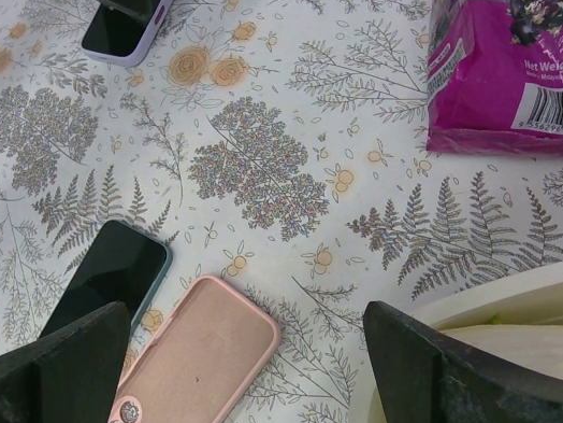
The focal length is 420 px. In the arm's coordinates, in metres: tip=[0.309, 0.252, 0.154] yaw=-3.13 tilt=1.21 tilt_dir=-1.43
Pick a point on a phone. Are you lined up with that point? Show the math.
Phone: at (123, 268)
Spot straight below the gripper: (314, 352)
Offset right in the picture ≈ -0.144 m
Offset up in the picture ≈ 0.070 m
Picture right, in the arm's axes = (cos(yaw), sin(yaw)) = (cos(-3.13), sin(-3.13)) = (-1.000, -0.012)
Picture up, in the arm's axes = (-sin(yaw), cos(yaw)) = (0.012, -1.000)
Move = offset right × picture right + offset up × picture up = -0.144 × (-1.000, -0.012) + 0.070 × (0.012, -1.000) = (0.145, -0.068) m
Goal = tip + move = (0.309, 0.252) + (0.145, -0.068) = (0.454, 0.184) m
Length of the move = √(0.145² + (-0.068)²) = 0.160 m
Lined up (within 0.02 m)? 0.160 ≥ 0.02, so no
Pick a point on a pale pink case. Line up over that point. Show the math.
Pale pink case: at (214, 343)
Spot straight below the gripper: (314, 352)
Offset right in the picture ≈ -0.069 m
Offset up in the picture ≈ 0.009 m
Picture right, in the arm's axes = (cos(yaw), sin(yaw)) = (cos(-3.13), sin(-3.13)) = (-1.000, -0.012)
Picture up, in the arm's axes = (-sin(yaw), cos(yaw)) = (0.012, -1.000)
Move = offset right × picture right + offset up × picture up = -0.069 × (-1.000, -0.012) + 0.009 × (0.012, -1.000) = (0.069, -0.008) m
Goal = tip + move = (0.309, 0.252) + (0.069, -0.008) = (0.378, 0.244) m
Length of the move = √(0.069² + (-0.008)²) = 0.069 m
Lined up to begin with (within 0.02 m)? 0.069 ≥ 0.02, so no
